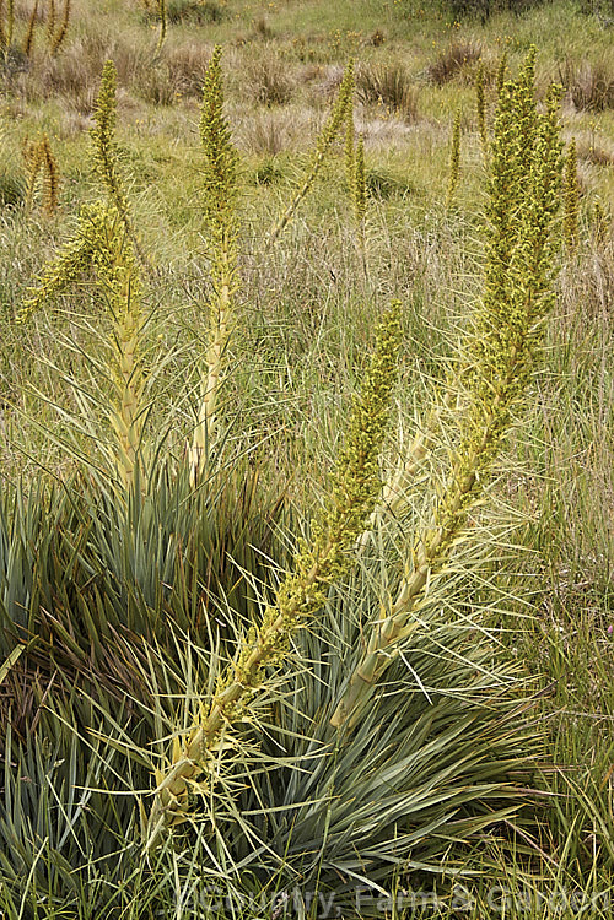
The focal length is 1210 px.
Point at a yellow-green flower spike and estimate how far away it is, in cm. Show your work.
Pixel: (484, 351)
Opposite edges: (351, 724), (558, 91)
Span in the image = √((558 − 351)² + (724 − 91)²) = 666 px
Actual span ≈ 125.0 cm
Distance = focal length × actual span / span in the image = 1210 × 125.0 / 666 = 227.1 cm
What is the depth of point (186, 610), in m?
2.774
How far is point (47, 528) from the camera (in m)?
2.916
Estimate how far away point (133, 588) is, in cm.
275.5
